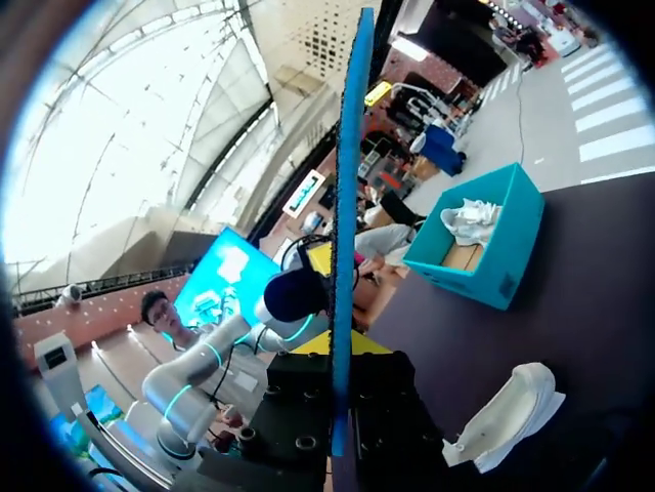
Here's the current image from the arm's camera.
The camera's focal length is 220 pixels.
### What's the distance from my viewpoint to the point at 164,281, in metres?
3.569

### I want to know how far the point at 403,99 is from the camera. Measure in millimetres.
4452

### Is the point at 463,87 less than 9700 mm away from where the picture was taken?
Yes

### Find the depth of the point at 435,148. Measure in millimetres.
2920

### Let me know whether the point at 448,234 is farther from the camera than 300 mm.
Yes

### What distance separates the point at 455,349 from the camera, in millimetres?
410

